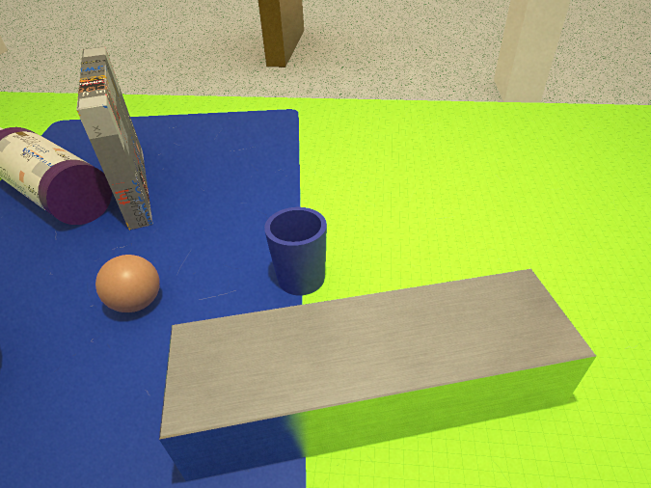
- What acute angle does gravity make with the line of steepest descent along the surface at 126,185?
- 0°
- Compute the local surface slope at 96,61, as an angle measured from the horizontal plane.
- 0°
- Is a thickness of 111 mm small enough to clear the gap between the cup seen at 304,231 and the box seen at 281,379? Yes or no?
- No
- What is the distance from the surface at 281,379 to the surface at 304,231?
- 145 mm
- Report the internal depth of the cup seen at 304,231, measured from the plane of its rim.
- 49 mm
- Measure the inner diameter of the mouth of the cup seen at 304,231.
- 37 mm
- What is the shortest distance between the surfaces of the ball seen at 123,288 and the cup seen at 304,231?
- 85 mm
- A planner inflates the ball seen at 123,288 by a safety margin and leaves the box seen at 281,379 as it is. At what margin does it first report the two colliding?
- 65 mm
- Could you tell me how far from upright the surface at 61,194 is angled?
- 0°
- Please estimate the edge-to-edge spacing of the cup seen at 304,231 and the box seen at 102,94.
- 139 mm
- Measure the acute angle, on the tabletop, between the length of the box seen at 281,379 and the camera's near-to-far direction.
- 82°
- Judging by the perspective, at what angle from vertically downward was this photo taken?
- 50°
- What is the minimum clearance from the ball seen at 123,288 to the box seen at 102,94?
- 77 mm
